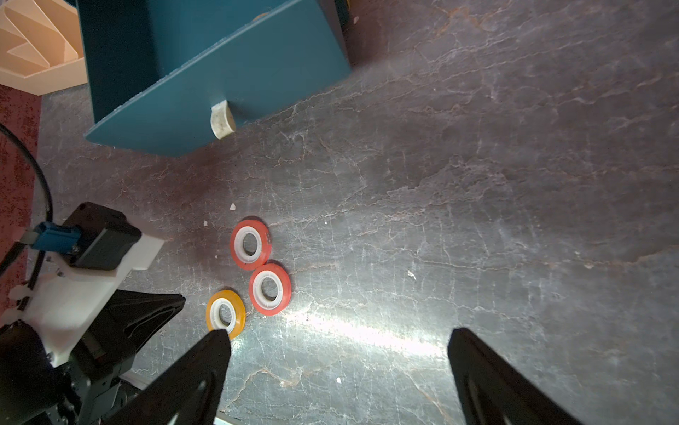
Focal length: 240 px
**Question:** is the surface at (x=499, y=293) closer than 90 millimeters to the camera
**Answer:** no

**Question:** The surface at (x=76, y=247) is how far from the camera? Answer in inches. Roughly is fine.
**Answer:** The surface at (x=76, y=247) sits about 6 inches away.

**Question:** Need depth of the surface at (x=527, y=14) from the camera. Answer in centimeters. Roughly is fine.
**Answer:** 20 centimeters.

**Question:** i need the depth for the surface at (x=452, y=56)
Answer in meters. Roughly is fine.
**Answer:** It's 0.22 meters away.

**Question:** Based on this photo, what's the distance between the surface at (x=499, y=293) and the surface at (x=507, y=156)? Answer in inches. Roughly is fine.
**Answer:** That's roughly 4 inches.

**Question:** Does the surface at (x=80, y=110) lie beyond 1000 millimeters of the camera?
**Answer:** no

